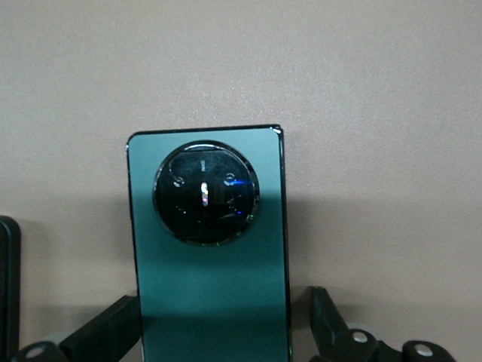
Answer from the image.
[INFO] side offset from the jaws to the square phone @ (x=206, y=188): left 5 mm
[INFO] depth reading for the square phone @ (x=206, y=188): 124 mm
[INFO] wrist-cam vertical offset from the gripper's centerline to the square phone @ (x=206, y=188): up 64 mm
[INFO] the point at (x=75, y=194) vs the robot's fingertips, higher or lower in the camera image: higher
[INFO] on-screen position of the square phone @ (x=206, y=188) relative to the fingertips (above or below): above
